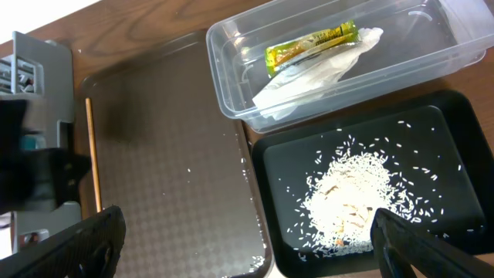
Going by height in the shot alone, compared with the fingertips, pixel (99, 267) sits lower.
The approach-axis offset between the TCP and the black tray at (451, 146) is 0.217 meters.
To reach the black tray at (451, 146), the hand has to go right.
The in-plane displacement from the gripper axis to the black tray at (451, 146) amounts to 0.266 meters right and 0.072 meters down.
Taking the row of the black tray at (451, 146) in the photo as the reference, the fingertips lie below it.
